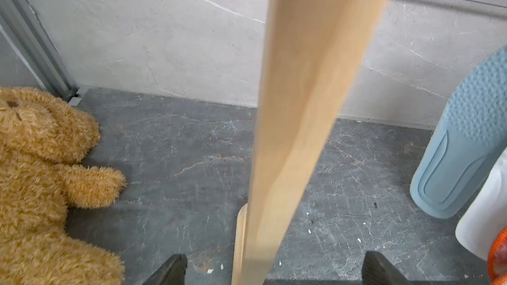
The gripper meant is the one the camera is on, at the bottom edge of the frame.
fingertips to the blue-grey insole seen at (506, 113) along approach axis (mm): 160
the blue-grey insole seen at (506, 113) horizontal offset from tool tip (mm; use signs: + is right): 236
